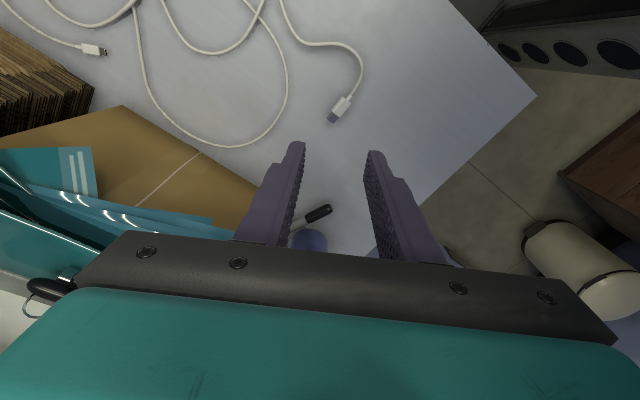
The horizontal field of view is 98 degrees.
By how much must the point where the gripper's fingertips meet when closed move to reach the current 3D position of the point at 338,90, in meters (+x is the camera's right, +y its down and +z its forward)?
(0.013, -0.113, 0.154)

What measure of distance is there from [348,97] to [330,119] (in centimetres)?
3.6

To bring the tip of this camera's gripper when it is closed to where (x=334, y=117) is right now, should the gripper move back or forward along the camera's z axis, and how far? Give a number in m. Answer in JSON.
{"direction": "forward", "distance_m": 0.162}

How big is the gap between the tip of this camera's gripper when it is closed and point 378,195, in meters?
0.06

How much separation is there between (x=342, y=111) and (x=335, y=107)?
0.037 ft

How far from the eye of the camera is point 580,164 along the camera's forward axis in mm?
1126

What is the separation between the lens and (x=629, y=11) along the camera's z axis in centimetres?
36.3

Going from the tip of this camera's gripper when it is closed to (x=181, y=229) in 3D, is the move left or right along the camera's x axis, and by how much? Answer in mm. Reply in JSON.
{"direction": "left", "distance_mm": 131}

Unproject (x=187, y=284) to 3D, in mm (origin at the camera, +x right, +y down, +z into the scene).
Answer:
(-31, 20, 65)

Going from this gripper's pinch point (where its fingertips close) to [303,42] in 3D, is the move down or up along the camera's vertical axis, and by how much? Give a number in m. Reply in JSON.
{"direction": "up", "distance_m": 0.157}

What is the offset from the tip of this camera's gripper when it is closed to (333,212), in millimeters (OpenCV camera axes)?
(11, 49, 242)

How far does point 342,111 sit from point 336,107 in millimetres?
11

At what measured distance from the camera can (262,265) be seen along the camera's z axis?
0.07 meters

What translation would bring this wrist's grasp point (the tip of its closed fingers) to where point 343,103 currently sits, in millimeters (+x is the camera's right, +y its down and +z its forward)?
(19, -95, 150)

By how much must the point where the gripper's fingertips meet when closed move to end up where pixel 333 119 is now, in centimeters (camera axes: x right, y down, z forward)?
(0.7, -7.8, 16.4)

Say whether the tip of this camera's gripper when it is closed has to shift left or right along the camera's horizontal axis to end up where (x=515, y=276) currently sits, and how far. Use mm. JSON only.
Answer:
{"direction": "right", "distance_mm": 45}

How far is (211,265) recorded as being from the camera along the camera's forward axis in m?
0.07

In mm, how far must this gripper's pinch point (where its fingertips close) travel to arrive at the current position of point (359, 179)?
219

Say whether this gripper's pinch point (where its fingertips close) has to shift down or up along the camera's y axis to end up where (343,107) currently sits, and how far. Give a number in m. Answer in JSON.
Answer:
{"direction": "up", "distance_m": 0.091}

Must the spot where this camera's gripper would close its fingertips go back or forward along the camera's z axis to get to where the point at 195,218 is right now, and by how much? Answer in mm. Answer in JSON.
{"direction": "forward", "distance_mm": 50}
